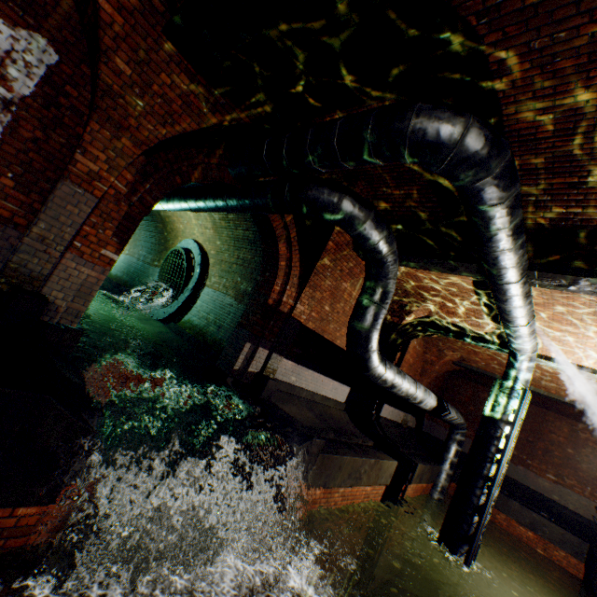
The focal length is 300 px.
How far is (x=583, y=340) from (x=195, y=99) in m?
9.25

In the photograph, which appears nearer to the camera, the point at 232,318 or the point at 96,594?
the point at 96,594

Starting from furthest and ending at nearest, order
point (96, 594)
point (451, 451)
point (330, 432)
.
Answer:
point (451, 451), point (330, 432), point (96, 594)

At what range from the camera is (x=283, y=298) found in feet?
23.8

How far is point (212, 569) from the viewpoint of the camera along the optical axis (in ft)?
15.0

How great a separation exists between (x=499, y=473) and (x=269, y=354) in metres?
6.48

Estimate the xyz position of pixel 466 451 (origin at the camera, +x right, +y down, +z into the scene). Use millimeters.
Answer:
(9166, 8303, 16250)

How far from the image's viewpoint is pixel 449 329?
9.86m

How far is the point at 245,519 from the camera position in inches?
191

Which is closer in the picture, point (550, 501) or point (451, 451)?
point (451, 451)

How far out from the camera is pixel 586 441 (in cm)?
1377

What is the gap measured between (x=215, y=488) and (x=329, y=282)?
5072 mm

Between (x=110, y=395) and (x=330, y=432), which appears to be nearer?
(x=110, y=395)

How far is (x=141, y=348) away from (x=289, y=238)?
4.95m

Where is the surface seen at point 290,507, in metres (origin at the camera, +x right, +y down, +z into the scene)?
(-0.15, 3.96, 5.64)

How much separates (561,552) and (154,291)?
18.9m

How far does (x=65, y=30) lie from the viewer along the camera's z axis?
3.84 metres

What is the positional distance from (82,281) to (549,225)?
6.70 metres

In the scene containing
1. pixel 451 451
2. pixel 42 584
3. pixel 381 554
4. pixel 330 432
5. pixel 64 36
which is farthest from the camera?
pixel 451 451

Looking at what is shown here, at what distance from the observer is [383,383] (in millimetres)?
6344

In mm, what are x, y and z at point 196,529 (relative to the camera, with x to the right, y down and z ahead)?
(-1406, 3178, 4109)

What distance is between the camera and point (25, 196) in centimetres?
392

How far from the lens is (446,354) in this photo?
1341 cm
